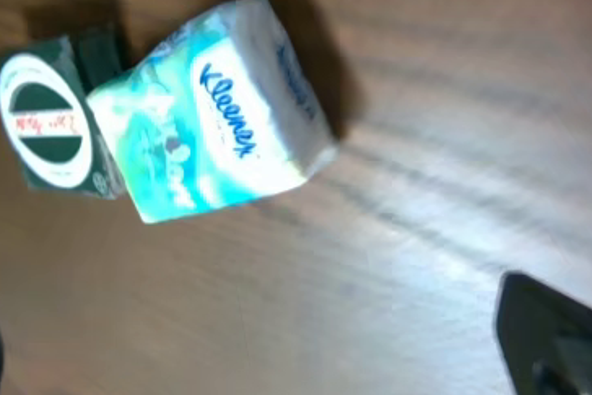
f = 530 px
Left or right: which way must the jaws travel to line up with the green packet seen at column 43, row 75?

Left.

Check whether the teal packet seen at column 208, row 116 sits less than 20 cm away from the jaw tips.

Yes.

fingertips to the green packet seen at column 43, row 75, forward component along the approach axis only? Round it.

Approx. 12 cm.

